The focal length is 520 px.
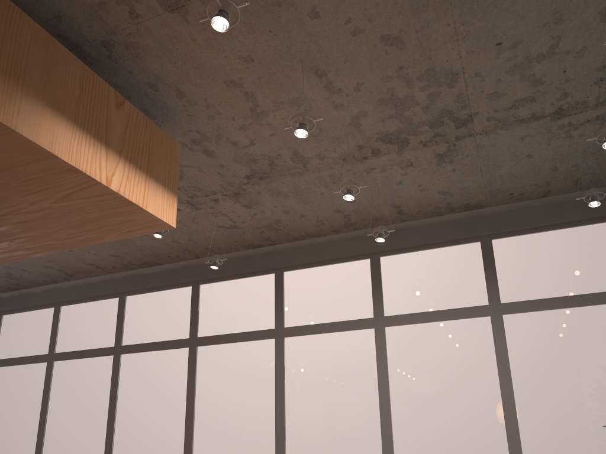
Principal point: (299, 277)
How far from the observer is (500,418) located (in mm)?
4221

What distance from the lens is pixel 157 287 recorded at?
19.6 ft

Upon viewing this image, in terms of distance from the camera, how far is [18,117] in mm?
2199

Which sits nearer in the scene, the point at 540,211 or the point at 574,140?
the point at 574,140

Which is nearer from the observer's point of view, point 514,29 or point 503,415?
point 514,29

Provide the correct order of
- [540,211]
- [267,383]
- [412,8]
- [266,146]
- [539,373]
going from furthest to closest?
[267,383] > [540,211] > [539,373] > [266,146] > [412,8]

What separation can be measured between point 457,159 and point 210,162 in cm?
186

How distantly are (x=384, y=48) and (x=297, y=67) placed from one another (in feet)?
1.62

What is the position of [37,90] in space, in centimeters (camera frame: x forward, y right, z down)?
(232, -116, -83)

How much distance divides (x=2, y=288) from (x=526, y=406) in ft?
20.8

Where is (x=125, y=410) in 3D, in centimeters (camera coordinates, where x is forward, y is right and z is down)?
(569, -190, 145)

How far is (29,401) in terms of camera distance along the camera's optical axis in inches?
247

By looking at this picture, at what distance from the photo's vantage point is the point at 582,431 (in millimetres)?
3975

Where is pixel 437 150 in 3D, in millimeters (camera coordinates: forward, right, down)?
(3822, 1013, -932)

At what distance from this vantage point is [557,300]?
430 centimetres

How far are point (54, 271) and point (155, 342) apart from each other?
1.61 meters

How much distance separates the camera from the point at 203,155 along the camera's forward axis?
12.6ft

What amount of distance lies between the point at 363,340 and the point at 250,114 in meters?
2.39

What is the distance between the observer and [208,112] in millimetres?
3348

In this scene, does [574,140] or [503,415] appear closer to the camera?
[574,140]

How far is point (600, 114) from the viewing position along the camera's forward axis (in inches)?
136

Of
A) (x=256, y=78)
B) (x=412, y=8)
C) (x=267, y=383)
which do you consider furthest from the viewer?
(x=267, y=383)

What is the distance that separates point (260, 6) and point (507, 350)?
325 cm
